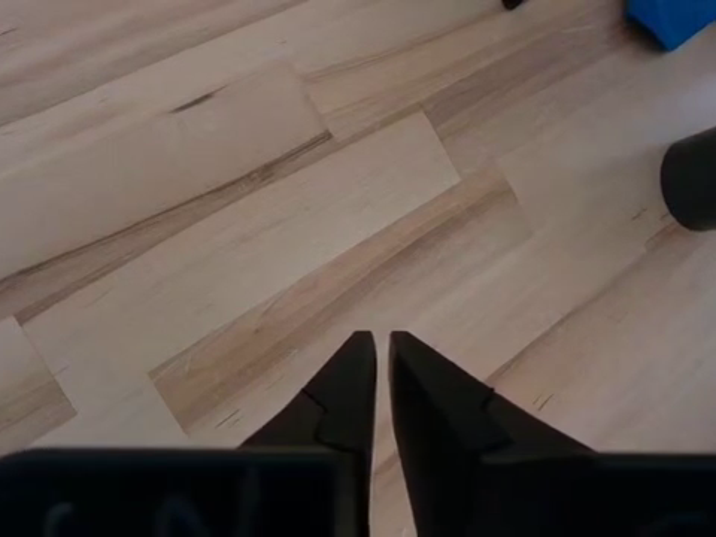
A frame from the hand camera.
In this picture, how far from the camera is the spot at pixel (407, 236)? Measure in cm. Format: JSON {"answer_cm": 24.2}
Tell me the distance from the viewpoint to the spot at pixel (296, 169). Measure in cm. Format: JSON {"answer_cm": 22.4}
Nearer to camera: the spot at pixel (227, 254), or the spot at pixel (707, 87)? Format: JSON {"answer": "spot at pixel (227, 254)"}
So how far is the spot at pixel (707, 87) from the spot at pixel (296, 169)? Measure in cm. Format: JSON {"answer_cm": 28.5}
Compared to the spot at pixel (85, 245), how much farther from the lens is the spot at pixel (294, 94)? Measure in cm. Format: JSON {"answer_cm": 3.4}
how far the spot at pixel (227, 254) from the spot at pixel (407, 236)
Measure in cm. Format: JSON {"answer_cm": 8.8}
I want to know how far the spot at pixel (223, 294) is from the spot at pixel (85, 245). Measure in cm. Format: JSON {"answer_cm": 5.9}
